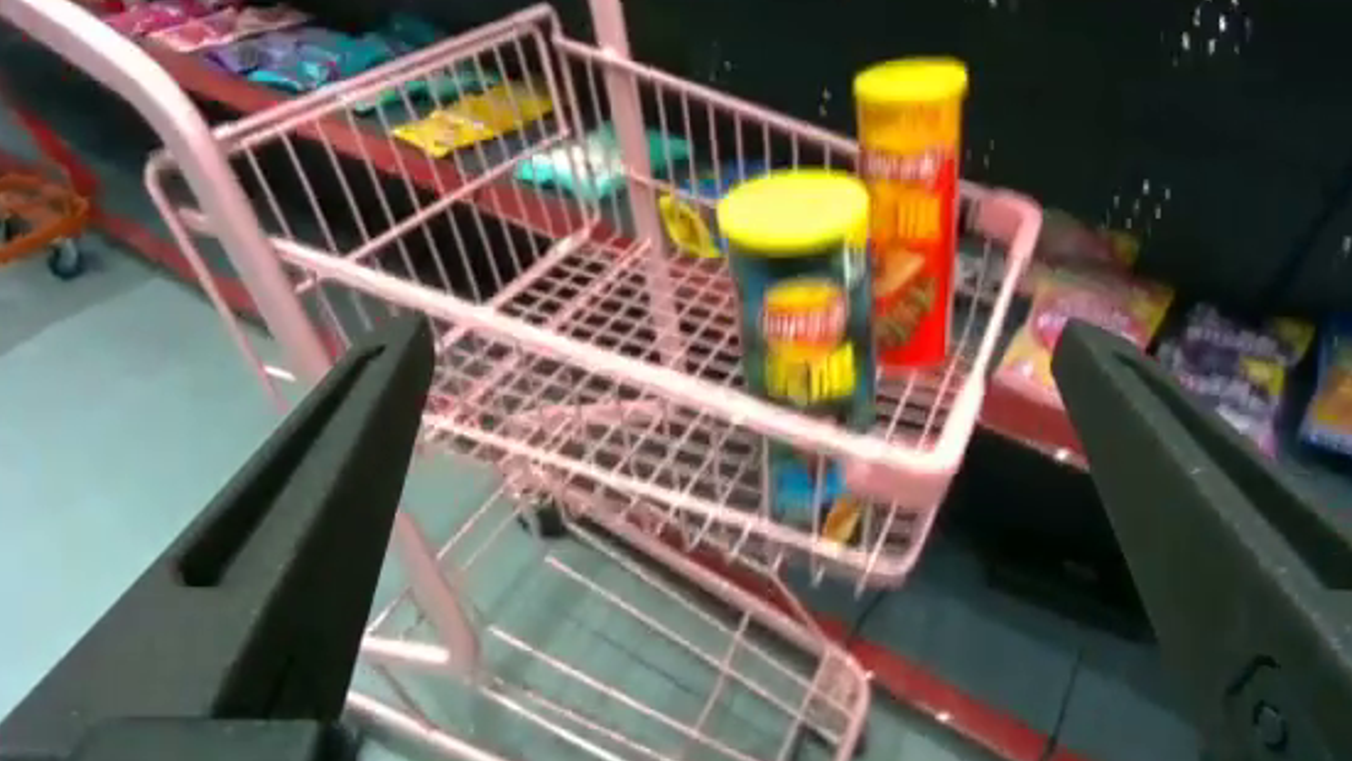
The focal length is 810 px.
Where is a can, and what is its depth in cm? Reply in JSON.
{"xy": [911, 92], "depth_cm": 48.0}
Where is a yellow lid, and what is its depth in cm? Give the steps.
Position in the image: (796, 209)
Opposite edges: (717, 212), (867, 212)
Span in the image = 867 - 717 = 150 px
Actual span ≈ 6.6 cm
Distance from the camera = focal length · actual span / span in the image = 810 · 6.6 / 150 = 35.6 cm
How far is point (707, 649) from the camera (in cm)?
106.9
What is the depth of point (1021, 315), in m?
0.81
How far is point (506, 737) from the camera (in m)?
0.98
